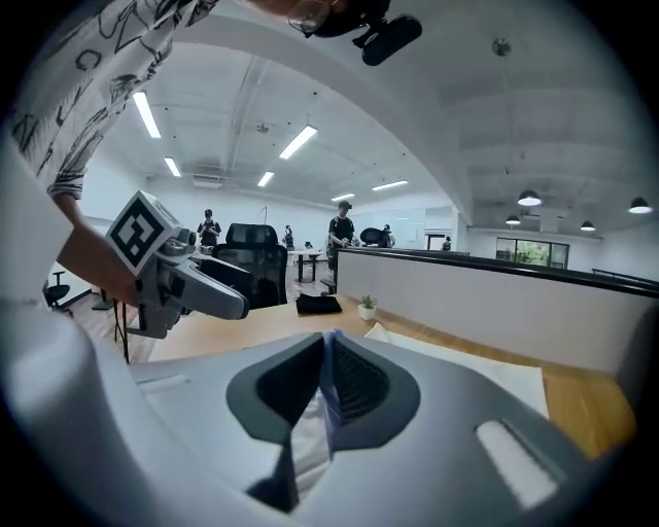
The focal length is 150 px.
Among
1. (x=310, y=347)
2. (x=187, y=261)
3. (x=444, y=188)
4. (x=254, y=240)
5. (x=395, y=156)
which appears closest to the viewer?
(x=310, y=347)

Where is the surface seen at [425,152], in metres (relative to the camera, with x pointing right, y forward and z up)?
(1.113, 1.442, 1.218)

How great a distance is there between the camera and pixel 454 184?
220.0 centimetres

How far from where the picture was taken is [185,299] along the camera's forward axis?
0.107 meters

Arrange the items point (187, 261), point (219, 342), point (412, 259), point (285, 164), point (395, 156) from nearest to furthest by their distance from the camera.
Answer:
point (187, 261), point (219, 342), point (412, 259), point (395, 156), point (285, 164)

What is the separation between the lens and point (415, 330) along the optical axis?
0.463 metres

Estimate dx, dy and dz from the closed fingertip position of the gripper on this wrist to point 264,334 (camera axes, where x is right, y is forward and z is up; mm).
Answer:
(-189, 313, -175)

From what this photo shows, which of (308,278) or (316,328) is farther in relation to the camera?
(308,278)

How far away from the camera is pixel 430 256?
0.503 metres

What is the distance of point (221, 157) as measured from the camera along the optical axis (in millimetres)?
3389

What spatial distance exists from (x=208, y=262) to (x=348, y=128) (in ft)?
12.500

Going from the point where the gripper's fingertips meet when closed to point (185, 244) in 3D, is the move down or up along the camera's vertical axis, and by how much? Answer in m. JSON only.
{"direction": "up", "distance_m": 0.070}

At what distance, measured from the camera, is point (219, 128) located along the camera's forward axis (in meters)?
2.300

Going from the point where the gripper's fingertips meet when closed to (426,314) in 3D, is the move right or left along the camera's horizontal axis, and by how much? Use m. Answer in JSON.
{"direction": "right", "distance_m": 0.357}

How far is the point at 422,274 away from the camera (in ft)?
1.666

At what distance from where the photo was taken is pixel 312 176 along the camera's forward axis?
5.040 m

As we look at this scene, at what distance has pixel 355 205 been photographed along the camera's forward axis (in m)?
5.935

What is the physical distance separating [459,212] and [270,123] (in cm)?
524.7

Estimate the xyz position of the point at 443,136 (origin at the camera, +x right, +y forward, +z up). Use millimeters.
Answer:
(1672, 1644, 1790)

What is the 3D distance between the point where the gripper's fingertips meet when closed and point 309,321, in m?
0.455

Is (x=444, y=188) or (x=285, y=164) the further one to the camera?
(x=285, y=164)

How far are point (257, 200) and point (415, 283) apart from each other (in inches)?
219.50

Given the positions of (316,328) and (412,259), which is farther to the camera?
(412,259)

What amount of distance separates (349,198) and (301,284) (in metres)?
4.125

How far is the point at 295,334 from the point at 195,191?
5.762 m

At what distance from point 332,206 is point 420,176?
10.968 feet

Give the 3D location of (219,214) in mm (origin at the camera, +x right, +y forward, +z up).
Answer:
(-3464, 4249, 1362)
